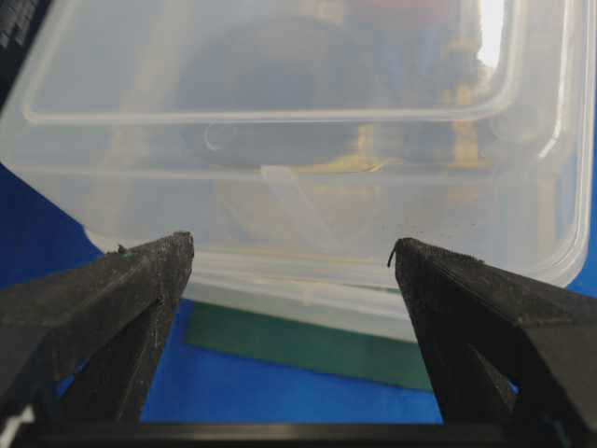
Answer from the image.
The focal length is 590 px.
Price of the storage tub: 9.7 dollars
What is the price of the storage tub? 9.7 dollars
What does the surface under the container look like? It is a plain blue surface.
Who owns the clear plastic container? Can't tell from the photo.
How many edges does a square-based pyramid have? A square-based pyramid has eight edges.
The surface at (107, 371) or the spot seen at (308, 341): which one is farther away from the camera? the spot seen at (308, 341)
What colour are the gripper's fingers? The gripper's fingers are black.
